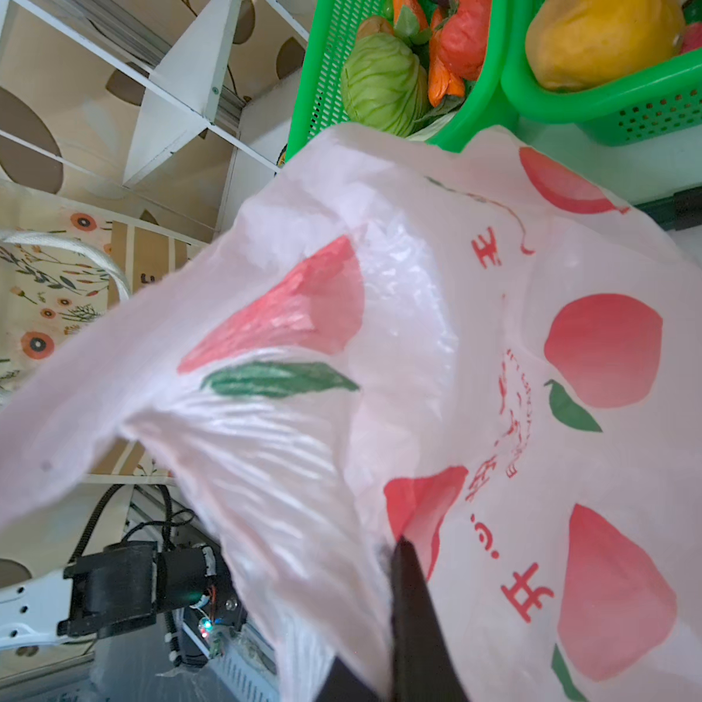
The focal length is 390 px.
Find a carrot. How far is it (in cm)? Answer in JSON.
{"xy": [444, 83], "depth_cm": 38.0}
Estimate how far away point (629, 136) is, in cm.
28.0
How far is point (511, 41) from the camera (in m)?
0.27
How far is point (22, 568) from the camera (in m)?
0.62
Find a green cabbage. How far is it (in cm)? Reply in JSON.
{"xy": [382, 71], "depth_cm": 36.4}
